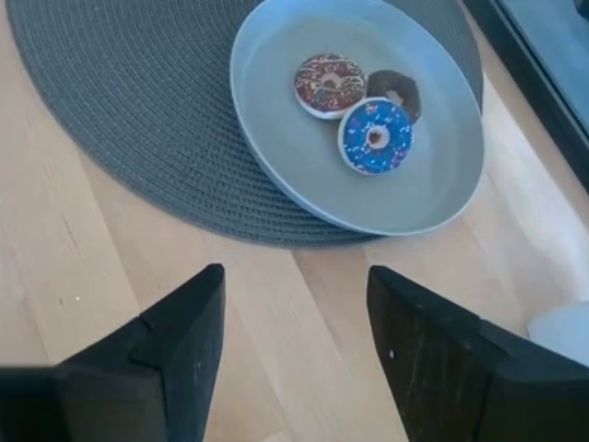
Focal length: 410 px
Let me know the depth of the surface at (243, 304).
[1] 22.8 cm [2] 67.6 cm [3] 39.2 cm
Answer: 1
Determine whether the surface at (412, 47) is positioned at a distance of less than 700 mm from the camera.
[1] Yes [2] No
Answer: 1
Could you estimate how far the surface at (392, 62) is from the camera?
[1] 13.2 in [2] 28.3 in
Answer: 1
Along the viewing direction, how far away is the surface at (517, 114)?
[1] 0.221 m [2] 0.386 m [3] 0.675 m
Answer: 2
